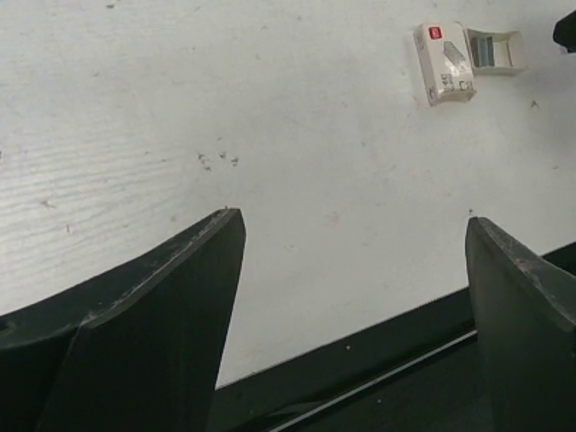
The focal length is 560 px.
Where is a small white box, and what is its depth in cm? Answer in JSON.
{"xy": [441, 46], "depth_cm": 37.3}
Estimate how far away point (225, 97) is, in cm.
32.0
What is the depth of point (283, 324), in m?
0.31
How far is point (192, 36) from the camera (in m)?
0.32
